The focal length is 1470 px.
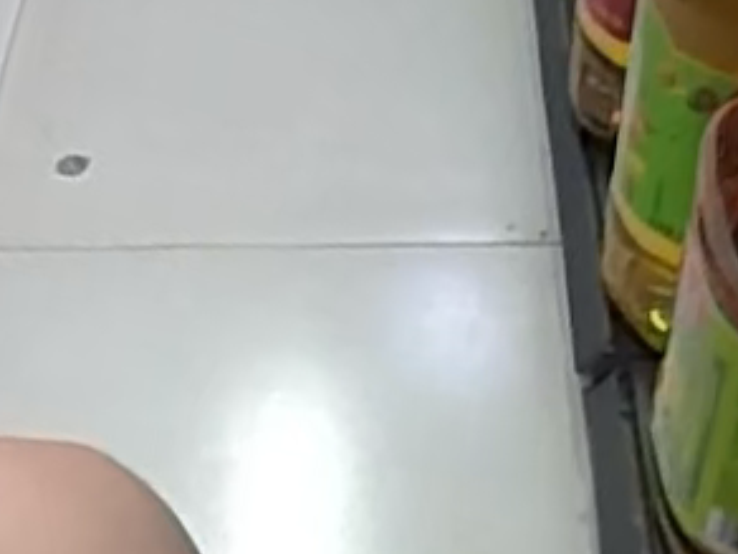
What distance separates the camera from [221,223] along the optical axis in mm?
1171

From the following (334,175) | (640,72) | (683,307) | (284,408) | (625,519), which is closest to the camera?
(683,307)

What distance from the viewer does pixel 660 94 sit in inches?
29.11

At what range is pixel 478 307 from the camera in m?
1.12

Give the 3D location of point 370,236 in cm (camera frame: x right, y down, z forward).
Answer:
(0.1, -3.2, 117.6)

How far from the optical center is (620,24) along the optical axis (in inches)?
35.47

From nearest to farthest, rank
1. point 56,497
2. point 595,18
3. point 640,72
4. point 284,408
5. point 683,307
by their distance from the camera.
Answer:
1. point 56,497
2. point 683,307
3. point 640,72
4. point 595,18
5. point 284,408

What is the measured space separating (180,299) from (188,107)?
21.6 cm

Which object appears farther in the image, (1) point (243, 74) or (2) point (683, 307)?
(1) point (243, 74)

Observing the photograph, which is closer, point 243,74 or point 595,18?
point 595,18

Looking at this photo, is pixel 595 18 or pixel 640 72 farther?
pixel 595 18

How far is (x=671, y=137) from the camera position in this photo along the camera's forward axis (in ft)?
2.45

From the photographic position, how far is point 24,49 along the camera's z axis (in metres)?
1.39

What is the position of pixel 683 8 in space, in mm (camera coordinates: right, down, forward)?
(151, -128, 709)

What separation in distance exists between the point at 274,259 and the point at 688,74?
500mm

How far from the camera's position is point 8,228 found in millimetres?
1202

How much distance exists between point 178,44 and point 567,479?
60.8cm

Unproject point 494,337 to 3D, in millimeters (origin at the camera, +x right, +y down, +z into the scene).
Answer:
(95, 46, 1114)

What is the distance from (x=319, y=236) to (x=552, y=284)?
0.19 meters

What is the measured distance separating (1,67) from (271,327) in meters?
0.42

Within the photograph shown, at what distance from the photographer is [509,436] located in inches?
40.91

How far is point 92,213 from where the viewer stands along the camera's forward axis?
120.5cm

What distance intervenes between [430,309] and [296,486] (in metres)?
0.21
